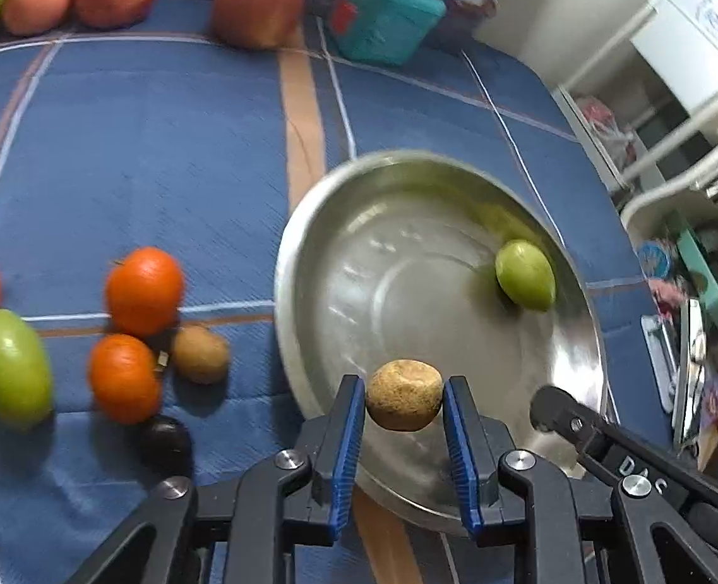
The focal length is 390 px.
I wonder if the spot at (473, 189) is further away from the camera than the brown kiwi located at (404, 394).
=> Yes.
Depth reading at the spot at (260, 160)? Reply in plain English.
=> It's 8.7 in away.
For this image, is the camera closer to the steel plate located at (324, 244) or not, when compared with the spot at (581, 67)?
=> Yes.
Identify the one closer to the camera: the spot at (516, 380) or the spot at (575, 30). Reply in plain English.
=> That would be the spot at (516, 380).
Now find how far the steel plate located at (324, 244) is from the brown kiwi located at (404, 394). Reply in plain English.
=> Straight line: 4.4 in.
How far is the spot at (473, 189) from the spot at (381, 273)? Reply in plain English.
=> I get 3.9 in.
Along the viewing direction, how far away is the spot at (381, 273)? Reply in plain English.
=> It's 9.1 in away.
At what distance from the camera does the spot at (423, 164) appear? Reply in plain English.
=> Roughly 9.4 in.
